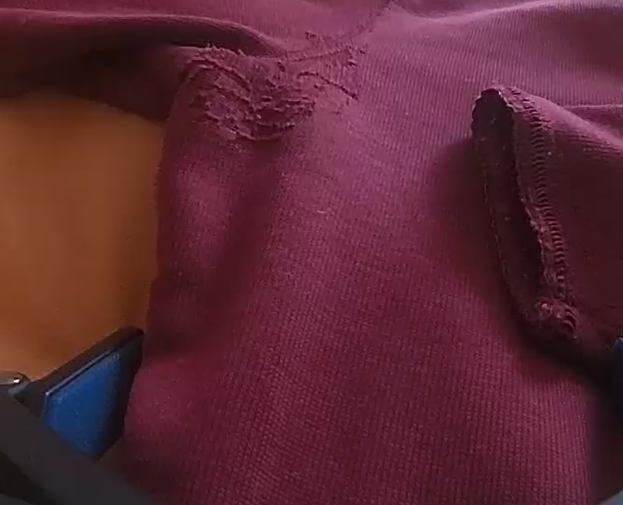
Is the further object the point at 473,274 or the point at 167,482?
the point at 473,274

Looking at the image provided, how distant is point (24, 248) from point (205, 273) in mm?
47

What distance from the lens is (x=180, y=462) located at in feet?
0.370

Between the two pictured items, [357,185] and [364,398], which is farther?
[357,185]

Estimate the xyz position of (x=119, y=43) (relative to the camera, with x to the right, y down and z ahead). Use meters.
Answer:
(-0.057, -0.060, 0.195)

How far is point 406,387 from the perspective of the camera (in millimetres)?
124

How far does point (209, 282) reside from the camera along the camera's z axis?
13.9cm

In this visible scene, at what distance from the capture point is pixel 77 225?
0.520 feet

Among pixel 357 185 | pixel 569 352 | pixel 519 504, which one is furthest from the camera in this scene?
pixel 357 185

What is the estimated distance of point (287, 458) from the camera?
4.45 inches

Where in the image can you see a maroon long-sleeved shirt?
(338,185)

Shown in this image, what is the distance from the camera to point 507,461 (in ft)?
0.372

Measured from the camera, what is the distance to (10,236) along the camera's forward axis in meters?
0.155

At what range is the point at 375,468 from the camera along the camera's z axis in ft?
0.373

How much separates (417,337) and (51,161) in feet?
0.346

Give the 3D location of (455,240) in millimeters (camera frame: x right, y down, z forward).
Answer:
(31, -2, 150)

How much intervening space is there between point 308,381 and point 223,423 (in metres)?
0.017

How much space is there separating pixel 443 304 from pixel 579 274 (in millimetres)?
30
